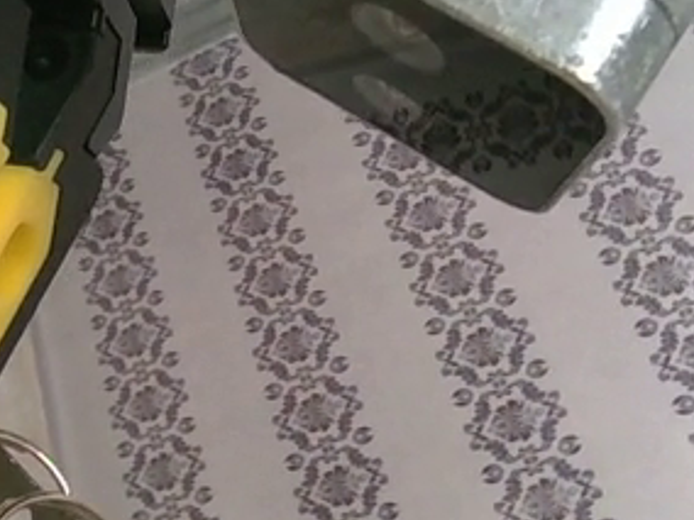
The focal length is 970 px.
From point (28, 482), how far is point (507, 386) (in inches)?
24.71

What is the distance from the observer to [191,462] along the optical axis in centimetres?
74.2

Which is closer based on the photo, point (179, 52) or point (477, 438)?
point (477, 438)

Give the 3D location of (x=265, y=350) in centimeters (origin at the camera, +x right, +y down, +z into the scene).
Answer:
(-6.6, 7.3, 76.6)

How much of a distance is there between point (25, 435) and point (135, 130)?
319mm

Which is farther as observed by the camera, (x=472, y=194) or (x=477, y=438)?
(x=472, y=194)

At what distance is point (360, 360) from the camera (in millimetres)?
742

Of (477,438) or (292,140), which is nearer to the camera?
(477,438)

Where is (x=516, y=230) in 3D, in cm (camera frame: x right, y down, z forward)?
(12.7, -2.1, 75.1)

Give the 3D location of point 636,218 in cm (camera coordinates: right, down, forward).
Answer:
(20.9, -2.9, 73.2)

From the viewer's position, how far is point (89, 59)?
0.115 m

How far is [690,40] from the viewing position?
30.67 inches

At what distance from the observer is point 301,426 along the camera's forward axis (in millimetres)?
732

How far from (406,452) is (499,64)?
64.2 cm

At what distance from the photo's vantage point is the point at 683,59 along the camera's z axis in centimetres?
77.4

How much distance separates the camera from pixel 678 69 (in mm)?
770

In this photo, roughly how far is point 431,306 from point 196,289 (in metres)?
0.200

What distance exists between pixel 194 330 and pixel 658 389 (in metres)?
0.358

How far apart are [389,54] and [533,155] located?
17mm

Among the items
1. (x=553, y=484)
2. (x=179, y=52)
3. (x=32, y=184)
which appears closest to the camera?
(x=32, y=184)

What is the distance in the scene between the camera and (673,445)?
0.660 meters

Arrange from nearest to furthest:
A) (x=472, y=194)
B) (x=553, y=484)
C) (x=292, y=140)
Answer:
1. (x=553, y=484)
2. (x=472, y=194)
3. (x=292, y=140)

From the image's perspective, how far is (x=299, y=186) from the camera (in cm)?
82.0
